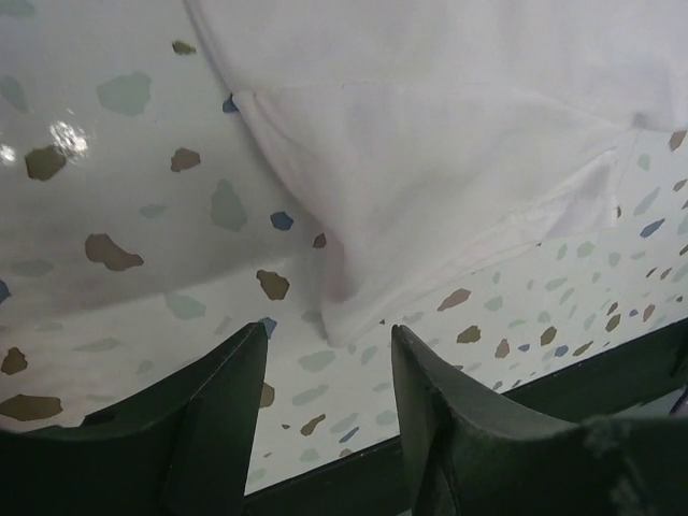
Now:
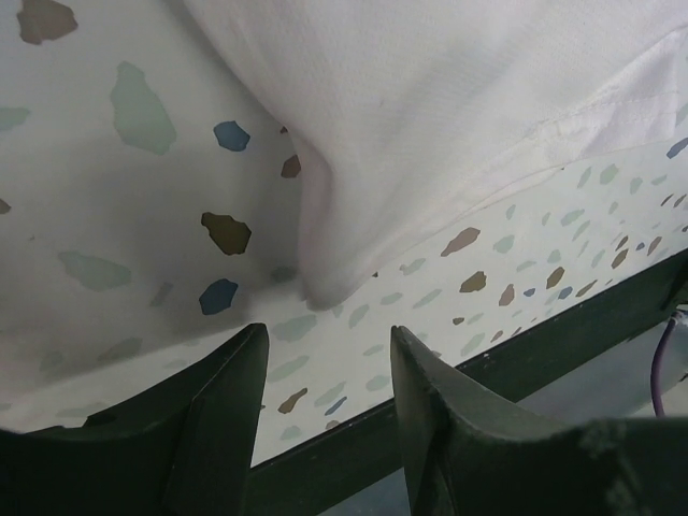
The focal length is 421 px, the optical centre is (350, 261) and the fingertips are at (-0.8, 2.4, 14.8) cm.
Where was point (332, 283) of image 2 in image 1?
[346, 325]
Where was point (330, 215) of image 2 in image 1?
[344, 275]
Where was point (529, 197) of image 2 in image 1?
[511, 266]
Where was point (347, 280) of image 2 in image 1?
[358, 323]
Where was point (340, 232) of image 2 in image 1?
[353, 288]
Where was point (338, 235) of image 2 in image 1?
[351, 290]
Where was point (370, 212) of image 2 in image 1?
[374, 274]
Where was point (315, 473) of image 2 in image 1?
[329, 499]
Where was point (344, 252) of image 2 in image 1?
[355, 301]
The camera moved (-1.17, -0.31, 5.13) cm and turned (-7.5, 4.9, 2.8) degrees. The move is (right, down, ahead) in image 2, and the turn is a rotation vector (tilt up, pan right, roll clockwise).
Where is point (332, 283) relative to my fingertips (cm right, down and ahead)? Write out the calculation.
Match in image 1: (346, 325)
Lens distortion: small
With the camera's turn undone = (346, 325) rotated by (7.5, -4.9, -2.8) degrees = (312, 271)
Shift in x = 312 - 332 = -20 px
Pixels from centre = 312 - 350 = -38 px
Depth = (focal length * move right - pixels from centre * move ahead) / shift = (421 * (-1.17) - (-38) * 5.13) / (-20) = (-492.57 - (-194.94)) / (-20) = -297.63 / (-20) = 14.9 cm
Right of the camera = (x - centre x) * depth / focal length = (332 - 350) * 14.9 / 421 = -0.6 cm
Down from the camera = (y - centre y) * depth / focal length = (283 - 261) * 14.9 / 421 = 0.8 cm
Offset = (right, down, depth) - fingertips = (-0.6, 0.8, 14.9) - (-0.8, 2.4, 14.8) = (0.2, -1.6, 0.1) cm
Would closing now pinch that exact spot? maybe
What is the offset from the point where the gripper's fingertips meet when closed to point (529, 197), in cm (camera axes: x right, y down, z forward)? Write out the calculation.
Match in image 1: (511, 266)
Lens distortion: small
With the camera's turn undone = (511, 266) rotated by (7.5, -4.9, -2.8) degrees = (471, 204)
Shift in x = 471 - 529 = -58 px
Pixels from centre = 471 - 350 = 121 px
Depth = (focal length * move right - pixels from centre * move ahead) / shift = (421 * (-1.17) - 121 * 5.13) / (-58) = (-492.57 - 620.73) / (-58) = -1113.3 / (-58) = 19.2 cm
Right of the camera = (x - centre x) * depth / focal length = (529 - 350) * 19.2 / 421 = 8.2 cm
Down from the camera = (y - centre y) * depth / focal length = (197 - 261) * 19.2 / 421 = -2.9 cm
Offset = (right, down, depth) - fingertips = (8.2, -2.9, 19.2) - (-0.8, 2.4, 14.8) = (9.0, -5.3, 4.4) cm
Would closing now pinch that exact spot? no
